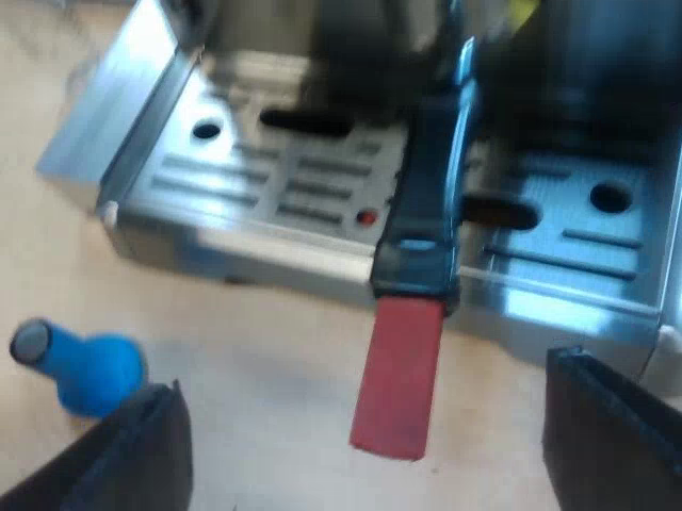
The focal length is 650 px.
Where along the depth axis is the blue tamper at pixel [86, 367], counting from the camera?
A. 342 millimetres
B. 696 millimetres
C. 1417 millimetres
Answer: A. 342 millimetres
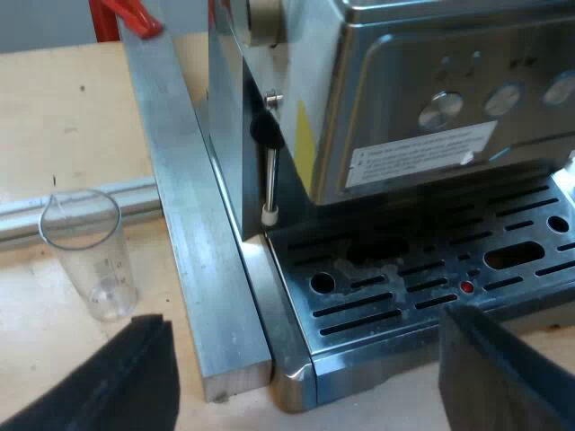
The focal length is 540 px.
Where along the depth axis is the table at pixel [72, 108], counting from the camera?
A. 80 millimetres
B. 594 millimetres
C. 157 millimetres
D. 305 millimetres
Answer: B. 594 millimetres
